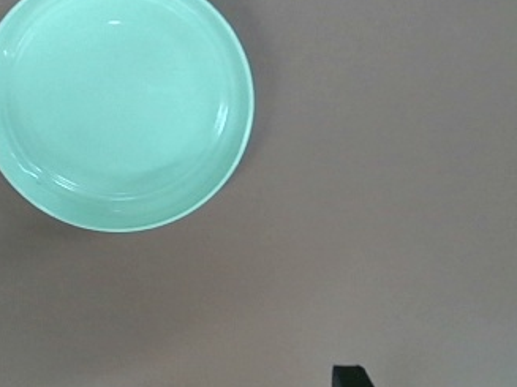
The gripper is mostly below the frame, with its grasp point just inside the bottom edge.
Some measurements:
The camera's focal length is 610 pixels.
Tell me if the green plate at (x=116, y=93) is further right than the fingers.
No.

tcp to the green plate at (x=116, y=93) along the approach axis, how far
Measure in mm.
306

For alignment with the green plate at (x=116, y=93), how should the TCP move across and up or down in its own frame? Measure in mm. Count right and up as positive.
(-43, 71)

